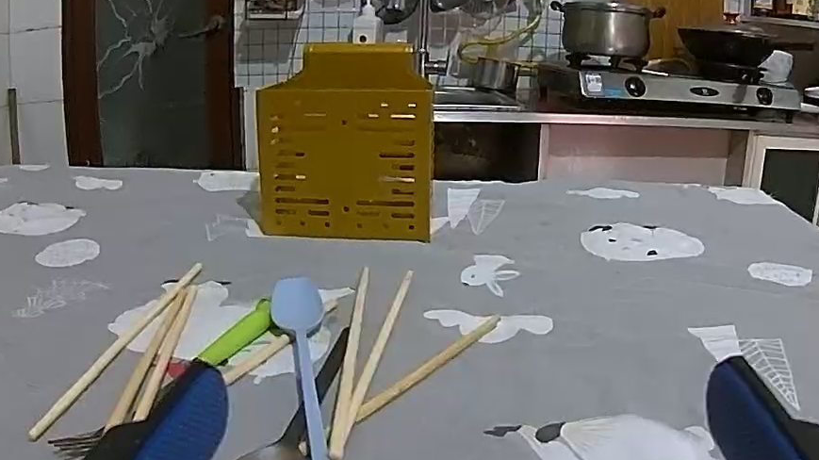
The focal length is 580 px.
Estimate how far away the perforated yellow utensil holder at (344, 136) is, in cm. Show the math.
True span ≈ 15.1 cm
Edge pixels: (258, 140), (433, 143)
Apparent span = √((433 − 258)² + (143 − 140)²) = 175 px
Depth = focal length × true span ÷ apparent span = 580 × 15.1 ÷ 175 = 50.0 cm
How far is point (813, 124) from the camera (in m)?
1.450
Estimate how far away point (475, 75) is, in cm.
173.9
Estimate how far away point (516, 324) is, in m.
0.360
